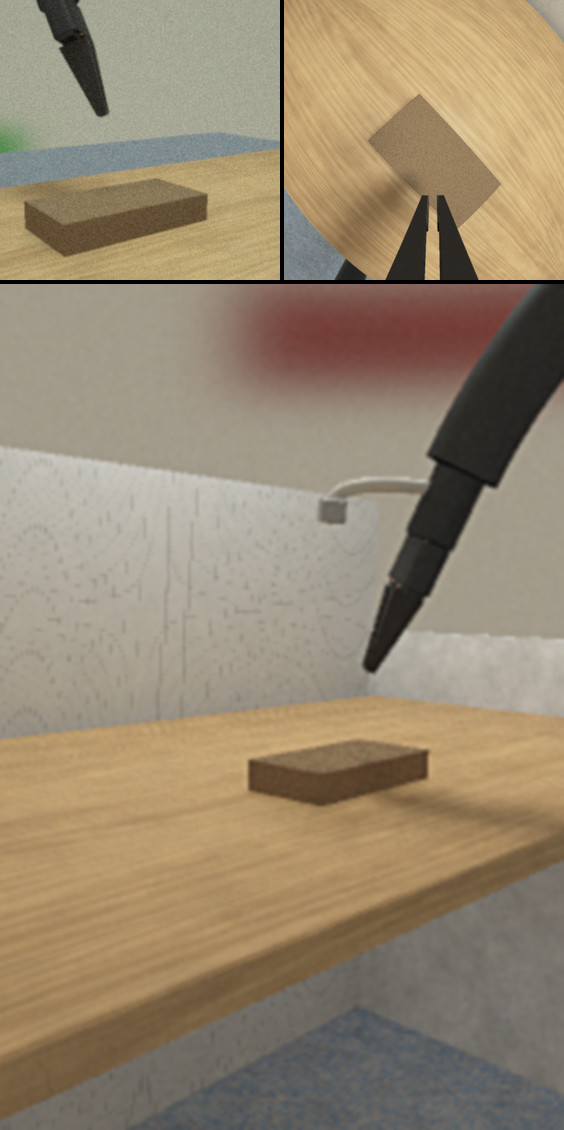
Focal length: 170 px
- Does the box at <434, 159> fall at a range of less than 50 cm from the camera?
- yes
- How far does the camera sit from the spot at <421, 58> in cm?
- The distance between the camera and the spot at <421, 58> comes out to 28 cm.
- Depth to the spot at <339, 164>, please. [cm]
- Along the camera's viewing axis, the spot at <339, 164> is 25 cm out.
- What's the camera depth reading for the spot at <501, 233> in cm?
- From the lens, the spot at <501, 233> is about 27 cm away.
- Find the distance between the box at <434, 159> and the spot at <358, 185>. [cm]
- A straight line from the box at <434, 159> to the spot at <358, 185> would be 13 cm long.
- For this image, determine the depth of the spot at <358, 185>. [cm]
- The spot at <358, 185> appears at a camera distance of 26 cm.
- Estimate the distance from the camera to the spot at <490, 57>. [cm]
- Seen from the camera, the spot at <490, 57> lies at a depth of 29 cm.
